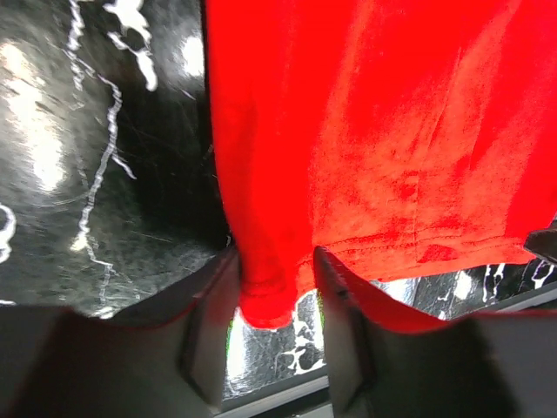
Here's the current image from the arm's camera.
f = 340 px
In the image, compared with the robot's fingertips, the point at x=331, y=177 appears higher.
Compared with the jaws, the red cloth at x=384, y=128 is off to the right.
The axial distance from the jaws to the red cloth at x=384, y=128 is 1.5 in.
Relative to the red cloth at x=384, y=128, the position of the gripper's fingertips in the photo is lower.
